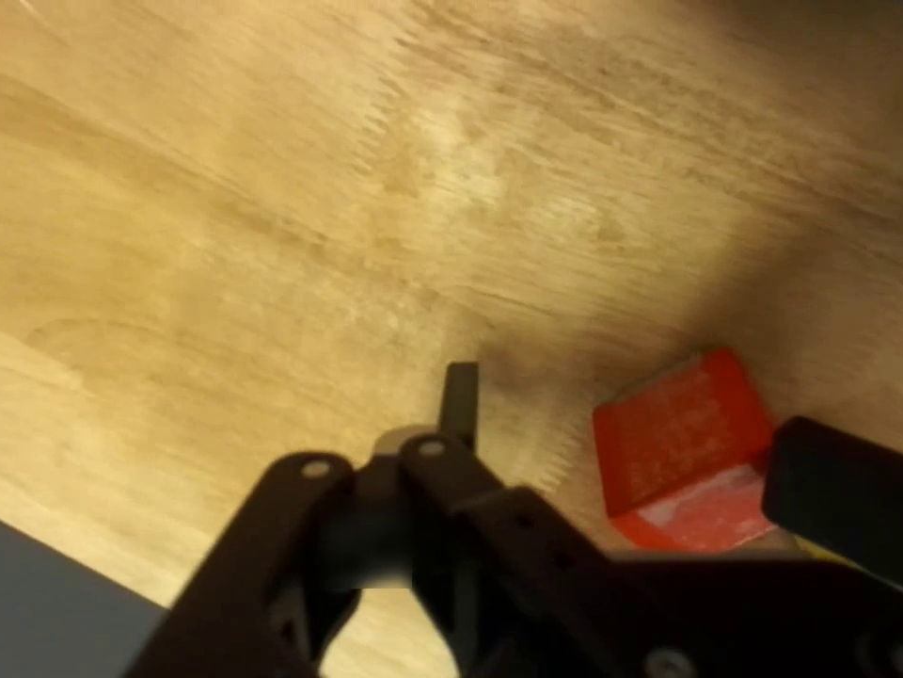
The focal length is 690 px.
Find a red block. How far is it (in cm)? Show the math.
Pixel: (683, 434)
Edge pixels: (606, 502), (771, 426)
Size in pixels = √((771 − 606)² + (502 − 426)²) = 182 px
Physical size ≈ 4.0 cm
Distance = focal length × physical size ÷ size in pixels = 690 × 4.0 ÷ 182 = 15.2 cm
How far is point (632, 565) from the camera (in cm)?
9.4
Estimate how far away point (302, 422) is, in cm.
20.6
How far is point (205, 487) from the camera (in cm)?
22.1
